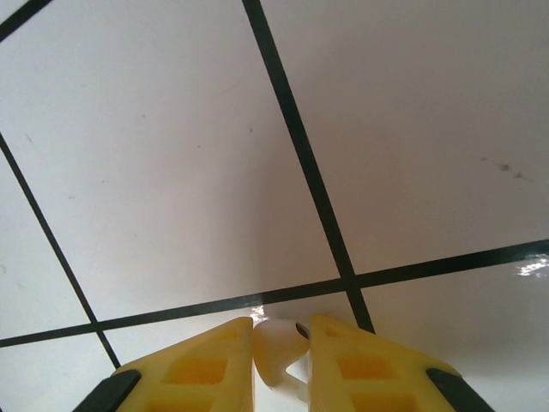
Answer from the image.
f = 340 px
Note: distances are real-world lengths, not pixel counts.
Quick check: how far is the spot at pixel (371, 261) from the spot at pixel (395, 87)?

1.6 in

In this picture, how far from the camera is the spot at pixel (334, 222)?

3.3 in

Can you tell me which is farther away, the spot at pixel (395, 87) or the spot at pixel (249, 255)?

The spot at pixel (249, 255)

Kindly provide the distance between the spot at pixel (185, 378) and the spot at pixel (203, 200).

1.8 in

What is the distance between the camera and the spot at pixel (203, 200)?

3.8 in

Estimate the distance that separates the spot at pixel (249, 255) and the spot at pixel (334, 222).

1.1 in

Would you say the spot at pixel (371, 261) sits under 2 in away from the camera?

No

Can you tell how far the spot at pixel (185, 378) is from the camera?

2.8 in

